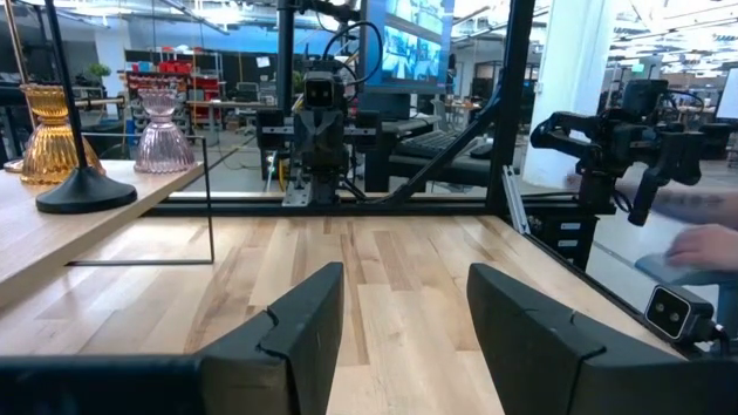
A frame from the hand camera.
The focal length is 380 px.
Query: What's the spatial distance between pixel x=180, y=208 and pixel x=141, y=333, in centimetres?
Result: about 29.6 centimetres
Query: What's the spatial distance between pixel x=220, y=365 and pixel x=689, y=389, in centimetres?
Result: about 5.0 centimetres
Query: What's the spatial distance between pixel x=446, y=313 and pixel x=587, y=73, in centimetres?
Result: about 279.7 centimetres
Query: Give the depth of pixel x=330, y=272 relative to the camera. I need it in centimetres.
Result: about 9.7 centimetres
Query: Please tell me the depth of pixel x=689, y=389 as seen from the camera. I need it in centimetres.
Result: about 4.0 centimetres
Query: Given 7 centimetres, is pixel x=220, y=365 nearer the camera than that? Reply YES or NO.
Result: YES
